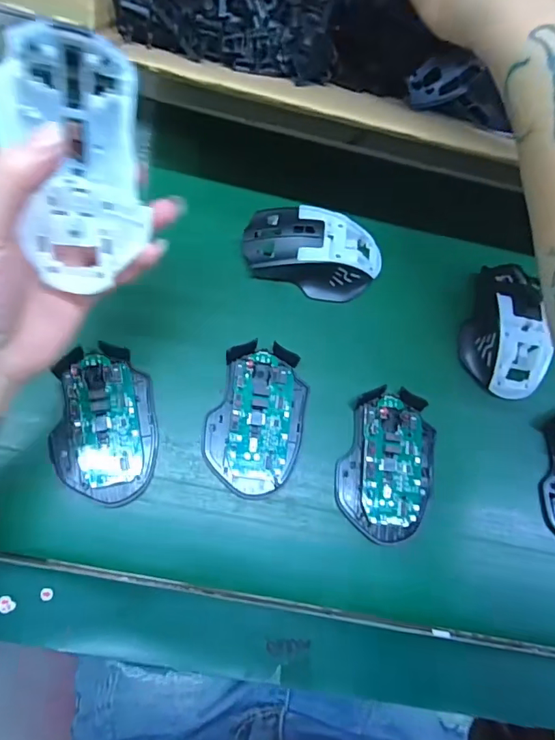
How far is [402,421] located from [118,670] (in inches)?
13.79

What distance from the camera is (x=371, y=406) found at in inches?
14.74

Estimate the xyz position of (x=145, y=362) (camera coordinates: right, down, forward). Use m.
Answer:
(-0.104, -0.004, 0.369)

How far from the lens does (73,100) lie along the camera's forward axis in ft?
0.816

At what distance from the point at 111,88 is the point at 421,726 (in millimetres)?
542

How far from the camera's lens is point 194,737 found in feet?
1.274

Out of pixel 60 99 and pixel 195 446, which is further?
pixel 195 446

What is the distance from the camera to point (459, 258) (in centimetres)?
42.8

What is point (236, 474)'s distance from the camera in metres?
0.346

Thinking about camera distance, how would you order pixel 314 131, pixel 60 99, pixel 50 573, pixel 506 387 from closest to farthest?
pixel 60 99
pixel 50 573
pixel 506 387
pixel 314 131

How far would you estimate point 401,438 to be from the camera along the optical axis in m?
0.373

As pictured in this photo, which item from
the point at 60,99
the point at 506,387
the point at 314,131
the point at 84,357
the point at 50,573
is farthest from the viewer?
the point at 314,131

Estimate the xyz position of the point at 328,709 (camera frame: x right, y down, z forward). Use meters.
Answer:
(0.049, 0.324, 0.421)

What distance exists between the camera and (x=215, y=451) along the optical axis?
1.157 feet

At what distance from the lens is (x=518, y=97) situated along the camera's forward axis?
263 millimetres

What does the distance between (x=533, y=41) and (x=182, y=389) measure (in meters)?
0.291

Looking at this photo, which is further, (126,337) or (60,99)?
(126,337)

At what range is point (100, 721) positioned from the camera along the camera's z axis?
400mm

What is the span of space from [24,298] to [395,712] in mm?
459

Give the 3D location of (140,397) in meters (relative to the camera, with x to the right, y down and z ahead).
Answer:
(-0.105, 0.022, 0.354)

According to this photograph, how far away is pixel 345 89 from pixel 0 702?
720 mm

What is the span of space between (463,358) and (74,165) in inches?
12.69

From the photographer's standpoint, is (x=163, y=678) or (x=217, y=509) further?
(x=163, y=678)
